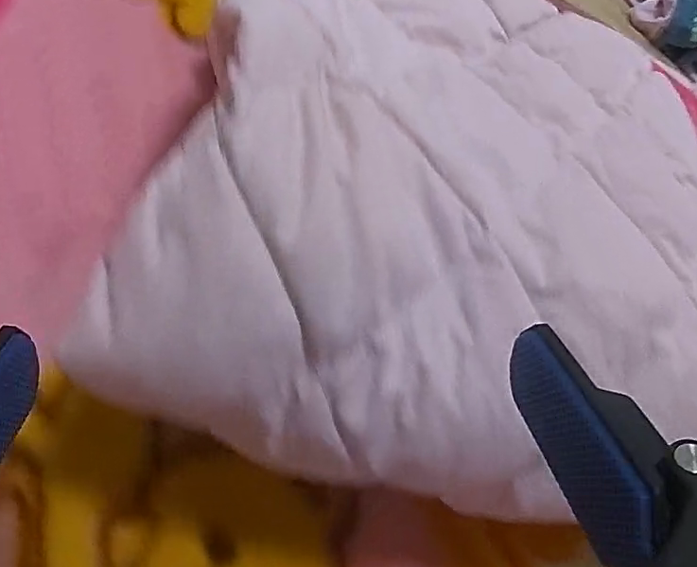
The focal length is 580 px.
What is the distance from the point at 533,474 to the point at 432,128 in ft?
0.400

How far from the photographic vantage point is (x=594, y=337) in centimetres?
18.8

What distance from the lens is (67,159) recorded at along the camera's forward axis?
23.6 centimetres

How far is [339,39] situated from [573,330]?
135mm

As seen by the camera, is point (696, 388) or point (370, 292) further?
point (696, 388)

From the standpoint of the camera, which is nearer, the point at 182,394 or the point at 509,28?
the point at 182,394

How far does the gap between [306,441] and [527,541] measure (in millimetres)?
150

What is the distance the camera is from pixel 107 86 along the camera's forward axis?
265 millimetres

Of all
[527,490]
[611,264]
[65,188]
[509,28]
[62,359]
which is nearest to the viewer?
[62,359]

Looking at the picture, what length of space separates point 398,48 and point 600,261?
11.7 cm

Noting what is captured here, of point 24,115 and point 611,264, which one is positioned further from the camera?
point 24,115

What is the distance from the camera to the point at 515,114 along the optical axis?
0.752ft

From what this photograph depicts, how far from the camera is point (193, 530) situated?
0.190 metres

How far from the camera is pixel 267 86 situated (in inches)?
6.78

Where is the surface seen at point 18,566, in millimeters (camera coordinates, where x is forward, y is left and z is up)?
(154, 102, -99)

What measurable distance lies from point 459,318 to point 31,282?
158mm

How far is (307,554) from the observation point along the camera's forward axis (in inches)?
8.09

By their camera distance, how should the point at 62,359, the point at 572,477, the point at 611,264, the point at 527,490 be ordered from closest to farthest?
1. the point at 572,477
2. the point at 62,359
3. the point at 527,490
4. the point at 611,264

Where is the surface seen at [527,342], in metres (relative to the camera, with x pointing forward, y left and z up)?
(0.115, -0.036, -0.013)

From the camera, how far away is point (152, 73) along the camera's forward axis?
28.4 centimetres

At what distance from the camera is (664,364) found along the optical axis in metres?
0.197

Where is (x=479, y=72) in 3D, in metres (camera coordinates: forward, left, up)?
(0.244, -0.061, 0.092)

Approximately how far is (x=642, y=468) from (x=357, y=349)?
89 millimetres
